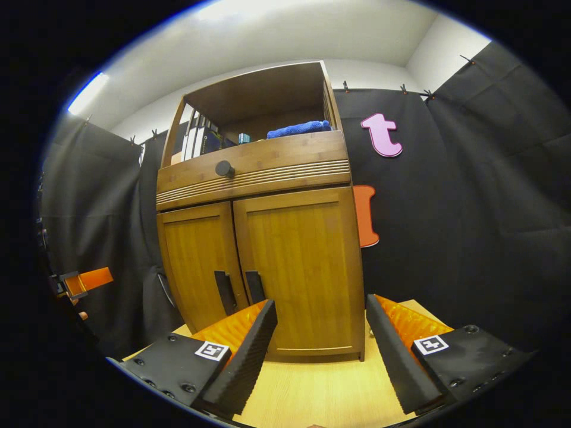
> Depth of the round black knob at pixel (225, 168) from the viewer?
Approximately 42.3 centimetres.
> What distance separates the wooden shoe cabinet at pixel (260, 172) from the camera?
Approximately 44.3 centimetres.
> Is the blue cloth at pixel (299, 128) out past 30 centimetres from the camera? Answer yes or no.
Yes.
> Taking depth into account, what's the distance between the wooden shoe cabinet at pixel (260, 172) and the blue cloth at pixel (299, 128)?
Approximately 18.0 centimetres.
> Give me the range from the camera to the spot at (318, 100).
Approximately 74.7 centimetres.
